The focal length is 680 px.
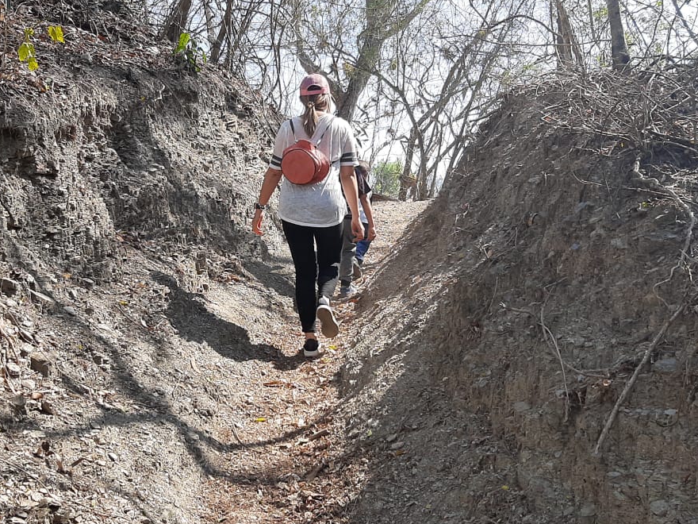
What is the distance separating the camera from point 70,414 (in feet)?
11.9

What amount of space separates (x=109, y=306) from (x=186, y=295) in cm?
86

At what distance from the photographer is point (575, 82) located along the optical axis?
5133mm

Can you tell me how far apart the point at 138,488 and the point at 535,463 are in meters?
1.97

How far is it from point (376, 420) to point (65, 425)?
5.77 ft

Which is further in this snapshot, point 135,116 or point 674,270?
point 135,116

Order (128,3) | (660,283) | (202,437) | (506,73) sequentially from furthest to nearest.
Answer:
(506,73)
(128,3)
(202,437)
(660,283)

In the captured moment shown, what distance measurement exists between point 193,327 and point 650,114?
3.49m

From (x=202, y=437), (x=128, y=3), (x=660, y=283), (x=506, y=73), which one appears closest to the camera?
(x=660, y=283)

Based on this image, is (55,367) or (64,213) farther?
(64,213)

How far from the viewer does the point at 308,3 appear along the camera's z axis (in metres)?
11.3

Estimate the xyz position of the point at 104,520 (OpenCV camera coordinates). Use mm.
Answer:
(-1157, 1221, 3129)

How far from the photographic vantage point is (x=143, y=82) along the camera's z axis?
6519 millimetres

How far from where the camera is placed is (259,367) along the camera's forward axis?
5.21m

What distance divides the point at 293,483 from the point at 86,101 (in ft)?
12.0

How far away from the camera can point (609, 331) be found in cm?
337

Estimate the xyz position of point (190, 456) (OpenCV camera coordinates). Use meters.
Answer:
(-0.92, 1.13, 3.90)

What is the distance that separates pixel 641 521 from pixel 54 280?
144 inches

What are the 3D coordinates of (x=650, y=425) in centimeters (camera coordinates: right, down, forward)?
(122, 66, 281)

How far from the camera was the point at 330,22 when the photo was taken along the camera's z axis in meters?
15.1

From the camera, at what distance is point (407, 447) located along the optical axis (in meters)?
3.75

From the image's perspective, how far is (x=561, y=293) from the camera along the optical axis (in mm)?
3788

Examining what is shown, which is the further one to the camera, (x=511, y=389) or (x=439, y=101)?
(x=439, y=101)
